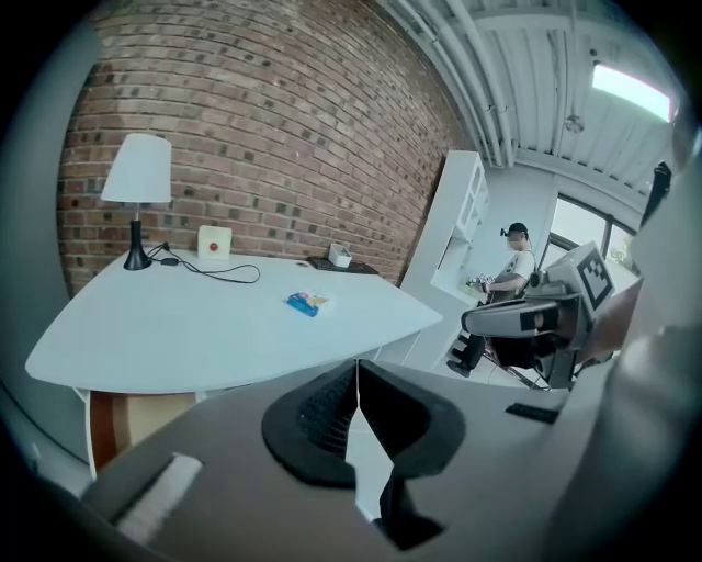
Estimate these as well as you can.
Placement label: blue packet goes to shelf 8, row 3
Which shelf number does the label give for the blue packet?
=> Shelf 8
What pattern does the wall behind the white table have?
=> Rows of reddish-brown bricks
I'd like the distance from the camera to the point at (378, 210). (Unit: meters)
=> 1.041 m.
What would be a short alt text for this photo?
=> Robot gripper facing a white table with a lamp
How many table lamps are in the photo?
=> One
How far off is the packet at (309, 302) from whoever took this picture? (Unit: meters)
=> 0.437 m.
